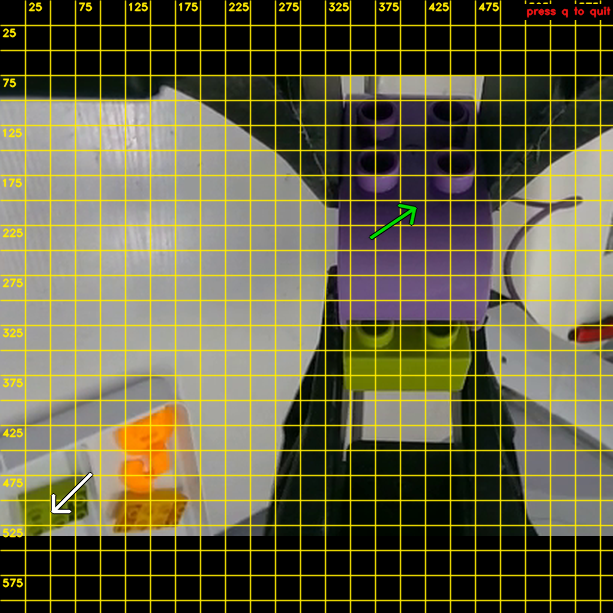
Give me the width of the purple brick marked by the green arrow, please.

About 32 millimetres.

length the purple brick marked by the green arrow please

About 53 millimetres.

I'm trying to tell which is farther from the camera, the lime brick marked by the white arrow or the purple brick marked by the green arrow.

The lime brick.

